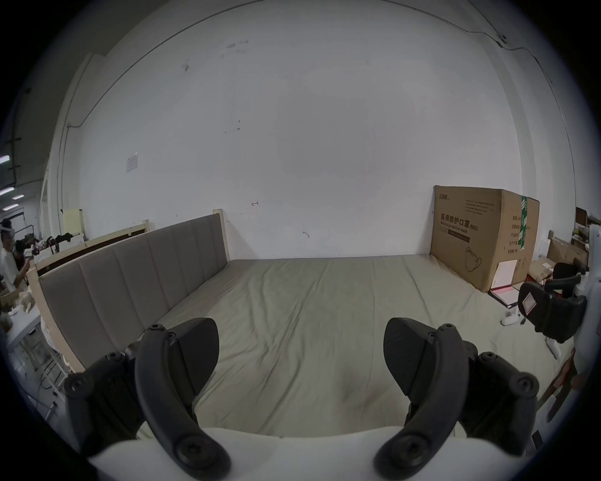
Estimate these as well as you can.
(1) How much distance separates the camera from the spot at pixel [441, 232] (centimeters)? Answer in JSON.
Solution: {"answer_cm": 94.8}
(2) Tell me the distance between the camera and the spot at pixel [223, 224]. Report lengths in centimeters. Answer in JSON.
Solution: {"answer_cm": 120.3}
(3) Compare the depth of the spot at pixel [401, 105] and the spot at pixel [153, 197]; which is closer to the camera? Answer in JSON.
Solution: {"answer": "spot at pixel [401, 105]"}
(4) How far do you reckon the spot at pixel [401, 105] is from the spot at pixel [153, 197] (centimeters)? Answer in JSON.
Solution: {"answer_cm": 211.6}
(5) From where this photo was taken, how far away is the spot at pixel [356, 178] (centimeters)? Answer in JSON.
Solution: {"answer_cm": 104.0}
